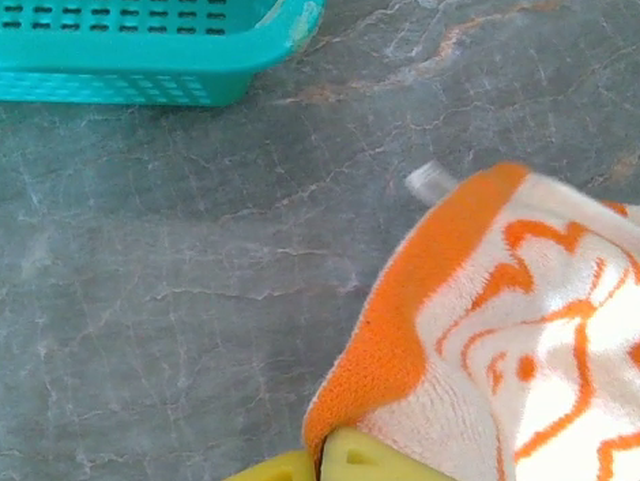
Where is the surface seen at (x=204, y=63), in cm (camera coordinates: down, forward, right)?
(-5.6, 17.1, -3.7)

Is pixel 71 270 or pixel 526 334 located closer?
pixel 526 334

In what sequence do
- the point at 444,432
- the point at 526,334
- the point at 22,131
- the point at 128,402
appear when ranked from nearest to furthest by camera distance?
the point at 444,432
the point at 526,334
the point at 128,402
the point at 22,131

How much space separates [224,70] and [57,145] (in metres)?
0.145

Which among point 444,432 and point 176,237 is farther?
point 176,237

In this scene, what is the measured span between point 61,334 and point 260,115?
0.484 ft

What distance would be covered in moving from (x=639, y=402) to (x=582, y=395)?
0.084ft

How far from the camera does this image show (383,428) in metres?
0.102

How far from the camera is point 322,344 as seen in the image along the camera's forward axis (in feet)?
0.852

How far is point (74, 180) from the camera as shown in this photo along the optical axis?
0.270 m

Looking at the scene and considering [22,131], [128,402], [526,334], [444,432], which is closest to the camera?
[444,432]

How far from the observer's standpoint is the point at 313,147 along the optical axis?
279 mm

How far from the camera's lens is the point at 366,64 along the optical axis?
289mm

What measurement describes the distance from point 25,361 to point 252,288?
0.376 ft

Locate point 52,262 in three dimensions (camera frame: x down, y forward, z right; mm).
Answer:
(11, 262, -132)

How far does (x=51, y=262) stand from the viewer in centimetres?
26.2

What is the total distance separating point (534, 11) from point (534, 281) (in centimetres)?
18.2

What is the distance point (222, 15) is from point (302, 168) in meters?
0.095

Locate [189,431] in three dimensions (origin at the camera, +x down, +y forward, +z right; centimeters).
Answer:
(9.1, 24.9, -6.2)

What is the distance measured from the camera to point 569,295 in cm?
20.0

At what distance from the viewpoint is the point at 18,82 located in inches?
8.87

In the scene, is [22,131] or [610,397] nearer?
[610,397]

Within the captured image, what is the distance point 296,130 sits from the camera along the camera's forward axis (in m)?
0.281
